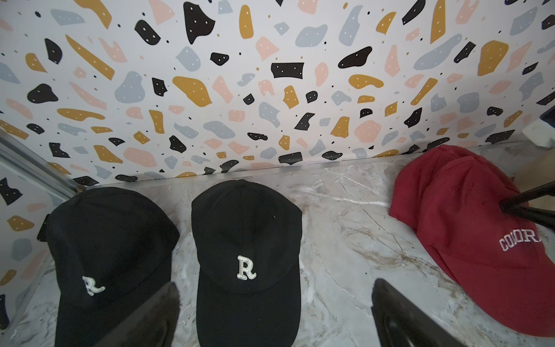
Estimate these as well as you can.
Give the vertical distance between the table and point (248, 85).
about 18.1 centimeters
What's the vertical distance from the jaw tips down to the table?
about 23.8 centimeters
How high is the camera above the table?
about 34.5 centimeters
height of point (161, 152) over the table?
about 6.5 centimeters
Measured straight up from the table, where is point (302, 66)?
about 20.1 centimeters
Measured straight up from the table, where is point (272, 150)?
about 3.7 centimeters
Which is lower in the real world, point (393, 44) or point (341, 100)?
point (341, 100)
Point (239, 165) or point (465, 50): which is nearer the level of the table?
point (239, 165)
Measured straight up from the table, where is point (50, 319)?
about 0.0 centimeters
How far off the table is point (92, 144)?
about 10.5 centimeters
